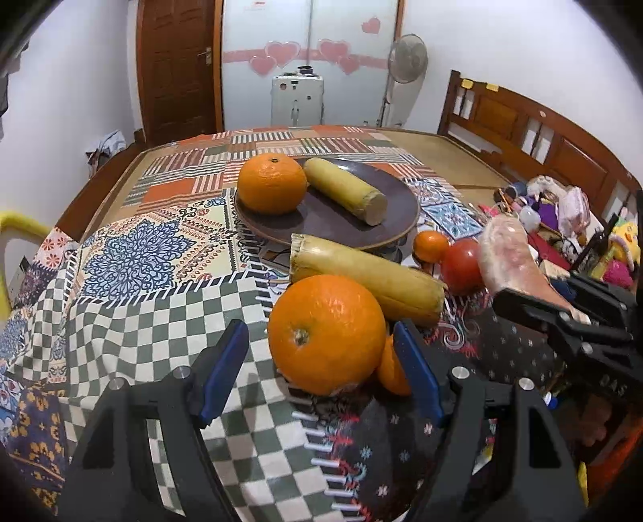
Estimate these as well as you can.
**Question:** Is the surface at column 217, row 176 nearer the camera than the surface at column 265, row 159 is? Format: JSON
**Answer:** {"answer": false}

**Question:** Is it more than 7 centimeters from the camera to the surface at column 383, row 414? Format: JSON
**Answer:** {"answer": true}

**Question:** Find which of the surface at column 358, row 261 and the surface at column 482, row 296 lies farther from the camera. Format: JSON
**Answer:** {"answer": "surface at column 482, row 296"}

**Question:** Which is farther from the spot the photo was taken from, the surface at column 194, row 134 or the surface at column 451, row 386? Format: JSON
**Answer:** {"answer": "surface at column 194, row 134"}

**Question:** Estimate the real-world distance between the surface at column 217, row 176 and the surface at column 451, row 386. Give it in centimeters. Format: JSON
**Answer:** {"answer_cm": 82.0}

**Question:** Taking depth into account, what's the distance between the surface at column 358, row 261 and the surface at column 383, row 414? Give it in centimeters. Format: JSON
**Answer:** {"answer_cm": 9.6}

